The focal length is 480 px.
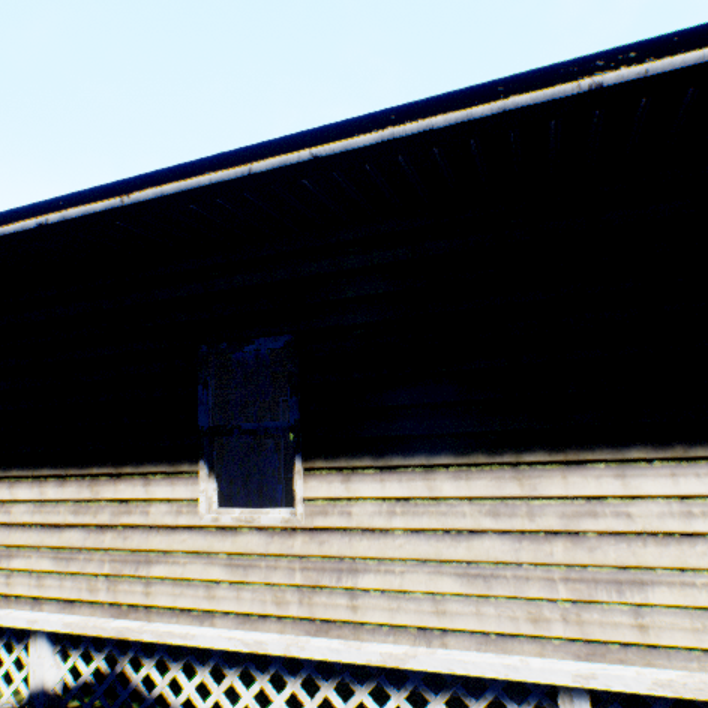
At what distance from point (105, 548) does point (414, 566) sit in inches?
121

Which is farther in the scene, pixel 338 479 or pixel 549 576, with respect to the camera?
pixel 338 479

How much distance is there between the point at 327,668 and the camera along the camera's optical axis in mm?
3939

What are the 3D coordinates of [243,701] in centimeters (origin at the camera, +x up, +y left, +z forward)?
(-297, 92, 418)

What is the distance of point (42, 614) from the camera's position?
16.3ft

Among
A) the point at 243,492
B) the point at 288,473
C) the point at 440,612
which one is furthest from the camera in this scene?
the point at 288,473

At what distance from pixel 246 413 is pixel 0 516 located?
143 inches

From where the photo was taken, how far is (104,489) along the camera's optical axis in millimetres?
4891

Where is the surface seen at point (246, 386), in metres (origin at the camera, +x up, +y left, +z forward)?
(-0.56, 1.83, 8.49)

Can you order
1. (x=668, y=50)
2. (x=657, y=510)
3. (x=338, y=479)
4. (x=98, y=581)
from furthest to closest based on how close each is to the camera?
(x=98, y=581)
(x=338, y=479)
(x=657, y=510)
(x=668, y=50)

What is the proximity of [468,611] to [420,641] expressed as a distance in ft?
1.47

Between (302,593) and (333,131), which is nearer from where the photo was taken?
(333,131)

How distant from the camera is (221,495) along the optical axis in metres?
7.59

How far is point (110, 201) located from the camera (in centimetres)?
349

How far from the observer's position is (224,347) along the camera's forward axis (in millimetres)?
4492

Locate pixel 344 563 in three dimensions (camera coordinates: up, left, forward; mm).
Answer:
(-1680, 65, 3866)

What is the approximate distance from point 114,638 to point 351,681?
96.1 inches

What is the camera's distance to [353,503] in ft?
12.7

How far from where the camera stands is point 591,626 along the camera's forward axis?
3138mm

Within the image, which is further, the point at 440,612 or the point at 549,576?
the point at 440,612

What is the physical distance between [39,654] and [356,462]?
391 centimetres

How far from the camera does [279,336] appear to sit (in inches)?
168

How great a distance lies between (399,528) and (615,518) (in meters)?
1.55
